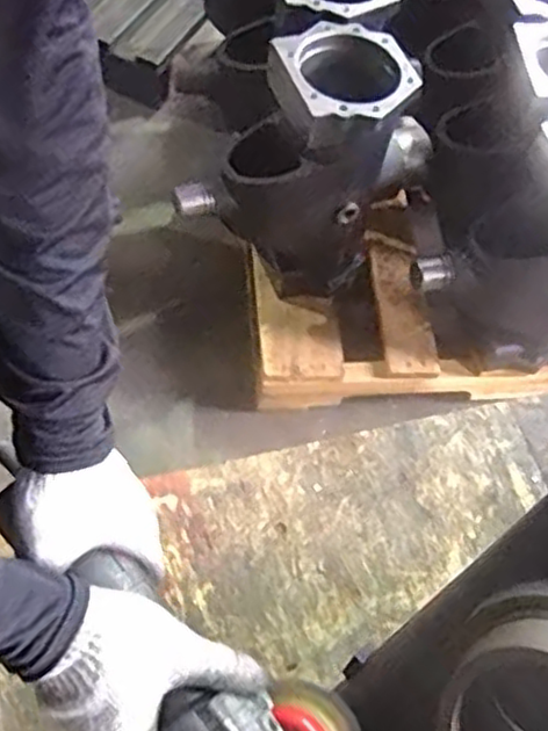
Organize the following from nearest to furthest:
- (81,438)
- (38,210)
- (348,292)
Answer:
(38,210) < (81,438) < (348,292)

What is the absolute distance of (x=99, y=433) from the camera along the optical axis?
48.4 centimetres

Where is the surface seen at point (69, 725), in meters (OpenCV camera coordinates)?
(-0.113, 0.201, 0.444)

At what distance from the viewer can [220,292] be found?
1650 mm

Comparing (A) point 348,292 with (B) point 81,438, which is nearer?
(B) point 81,438

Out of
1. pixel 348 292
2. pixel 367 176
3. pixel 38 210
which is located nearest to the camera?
pixel 38 210

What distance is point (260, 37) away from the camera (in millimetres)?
1316

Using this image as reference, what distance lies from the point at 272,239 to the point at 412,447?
1.933 ft

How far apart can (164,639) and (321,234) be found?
955 millimetres

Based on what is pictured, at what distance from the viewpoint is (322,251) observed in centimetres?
133.8

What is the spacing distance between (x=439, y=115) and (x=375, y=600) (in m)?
0.895

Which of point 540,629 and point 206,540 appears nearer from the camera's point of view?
point 540,629

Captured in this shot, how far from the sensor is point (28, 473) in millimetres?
476

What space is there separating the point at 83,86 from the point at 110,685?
0.313 m

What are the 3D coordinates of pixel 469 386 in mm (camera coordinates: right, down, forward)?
(356, 40, 1422)

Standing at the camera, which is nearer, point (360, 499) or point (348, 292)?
point (360, 499)

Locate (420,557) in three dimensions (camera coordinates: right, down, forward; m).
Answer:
(0.149, 0.194, 0.790)

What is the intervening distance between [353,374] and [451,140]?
420mm

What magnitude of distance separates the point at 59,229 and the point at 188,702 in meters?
0.275

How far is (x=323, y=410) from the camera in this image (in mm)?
1470

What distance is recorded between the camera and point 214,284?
165.2 cm

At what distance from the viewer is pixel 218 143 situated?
1.855m

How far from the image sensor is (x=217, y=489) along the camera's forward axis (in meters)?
0.806
